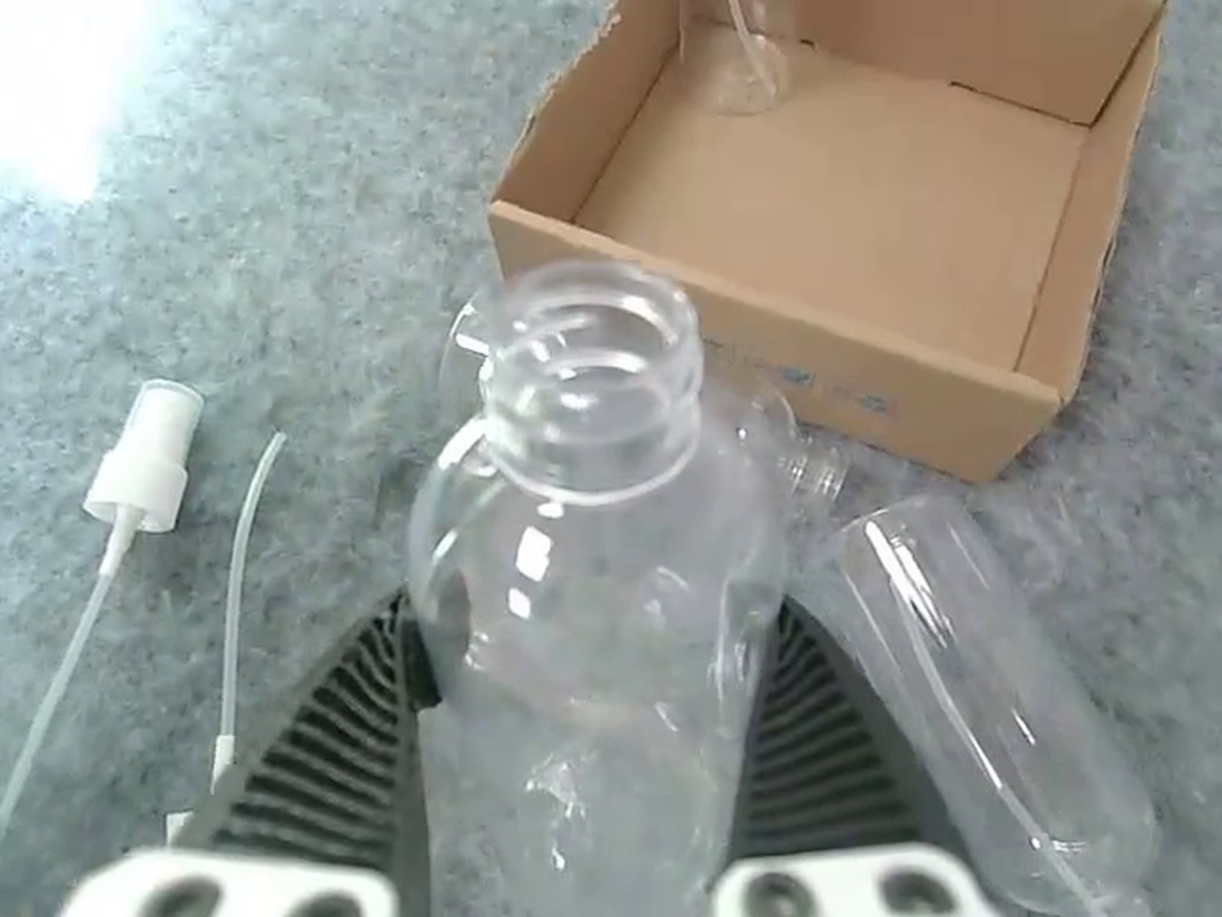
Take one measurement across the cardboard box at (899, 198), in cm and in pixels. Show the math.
Physical size ≈ 18.6 cm
Edge pixels: (536, 109), (1107, 250)
Size in the image = sqrt((1107 - 536)^2 + (250 - 109)^2) = 588 px
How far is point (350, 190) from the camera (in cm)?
33.7
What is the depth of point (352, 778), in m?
0.093
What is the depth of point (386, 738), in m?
0.100
